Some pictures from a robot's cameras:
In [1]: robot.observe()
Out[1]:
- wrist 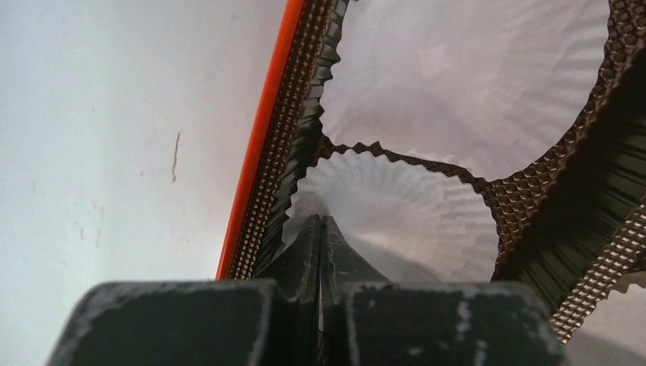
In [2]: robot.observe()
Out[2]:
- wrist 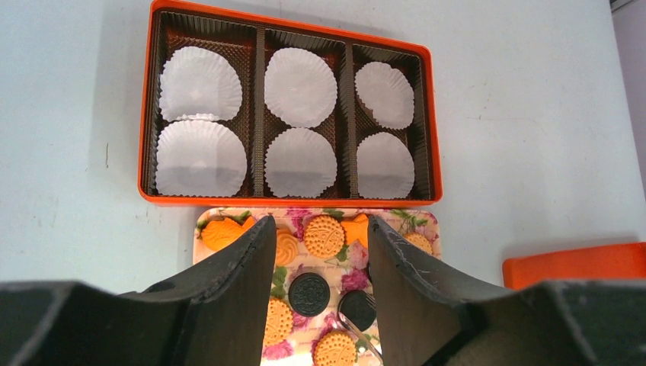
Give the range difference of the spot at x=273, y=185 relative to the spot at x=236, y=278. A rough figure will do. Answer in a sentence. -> Measured from the camera, the spot at x=273, y=185 sits behind the spot at x=236, y=278 by 27 cm.
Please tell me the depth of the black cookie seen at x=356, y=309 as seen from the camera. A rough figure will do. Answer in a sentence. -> The camera is separated from the black cookie seen at x=356, y=309 by 37 cm.
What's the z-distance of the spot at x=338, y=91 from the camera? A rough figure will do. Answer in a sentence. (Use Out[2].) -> The z-distance from the camera to the spot at x=338, y=91 is 40 cm.
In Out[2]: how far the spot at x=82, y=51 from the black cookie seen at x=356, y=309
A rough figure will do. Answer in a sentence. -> The estimated distance from the black cookie seen at x=356, y=309 to the spot at x=82, y=51 is 40 cm.
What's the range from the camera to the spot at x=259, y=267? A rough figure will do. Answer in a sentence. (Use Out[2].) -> The spot at x=259, y=267 sits 11 cm from the camera.
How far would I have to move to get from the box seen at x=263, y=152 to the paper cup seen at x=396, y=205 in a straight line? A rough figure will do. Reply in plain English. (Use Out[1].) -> Straight-line distance, the box seen at x=263, y=152 to the paper cup seen at x=396, y=205: 6 cm.
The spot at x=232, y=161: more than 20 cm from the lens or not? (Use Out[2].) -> Yes
